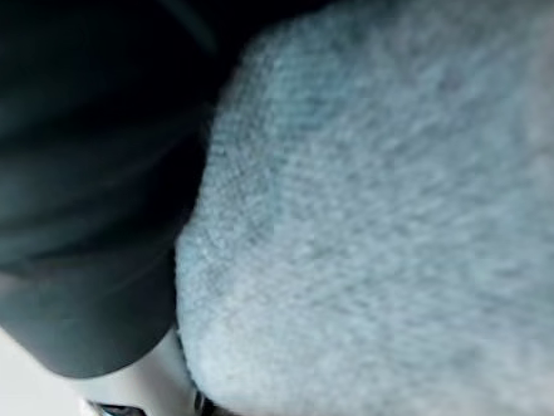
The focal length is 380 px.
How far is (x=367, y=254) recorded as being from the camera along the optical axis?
5.6 cm

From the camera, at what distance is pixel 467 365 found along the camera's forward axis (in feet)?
0.173

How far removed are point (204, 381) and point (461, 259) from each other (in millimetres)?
51

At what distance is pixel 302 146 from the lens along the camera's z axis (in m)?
0.058

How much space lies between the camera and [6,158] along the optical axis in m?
0.040

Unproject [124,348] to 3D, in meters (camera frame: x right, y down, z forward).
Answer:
(-0.026, 0.024, 0.061)

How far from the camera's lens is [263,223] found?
0.201 ft

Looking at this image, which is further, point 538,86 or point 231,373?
point 231,373

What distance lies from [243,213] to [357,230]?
1.8 cm

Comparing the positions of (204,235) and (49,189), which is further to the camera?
(204,235)

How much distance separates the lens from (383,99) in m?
0.054

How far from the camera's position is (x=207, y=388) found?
72 mm

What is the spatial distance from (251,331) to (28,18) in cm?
5.3

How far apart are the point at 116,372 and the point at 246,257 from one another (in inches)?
1.23

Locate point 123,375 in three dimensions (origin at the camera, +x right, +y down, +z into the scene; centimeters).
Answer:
(-2.7, 3.0, 6.2)

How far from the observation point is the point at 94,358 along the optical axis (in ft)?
0.191

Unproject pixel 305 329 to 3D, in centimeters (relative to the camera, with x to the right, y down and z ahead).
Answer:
(0.5, 2.0, 6.1)

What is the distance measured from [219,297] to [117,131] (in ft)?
0.109

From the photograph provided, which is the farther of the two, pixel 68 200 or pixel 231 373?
pixel 231 373

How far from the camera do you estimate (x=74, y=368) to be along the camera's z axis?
2.29 inches
